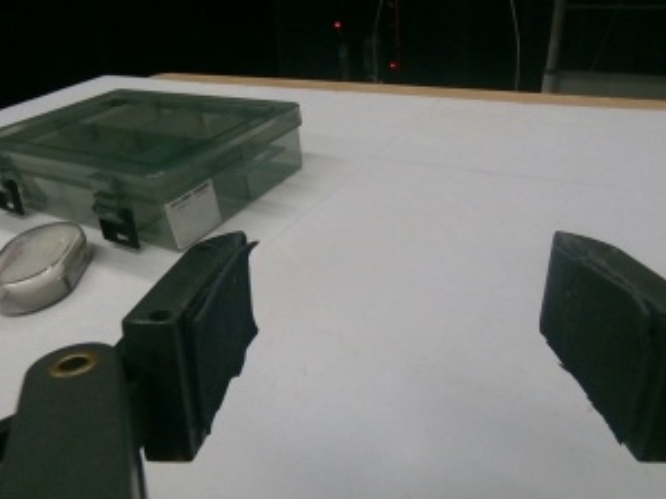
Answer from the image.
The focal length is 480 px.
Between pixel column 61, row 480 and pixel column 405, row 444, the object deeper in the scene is pixel column 405, row 444.
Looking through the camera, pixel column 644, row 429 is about 0.070 m away.
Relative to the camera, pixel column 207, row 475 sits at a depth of 0.158 m.
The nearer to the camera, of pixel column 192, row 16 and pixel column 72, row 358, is pixel column 72, row 358.
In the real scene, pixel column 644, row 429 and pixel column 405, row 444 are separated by 0.099 m, point to point.
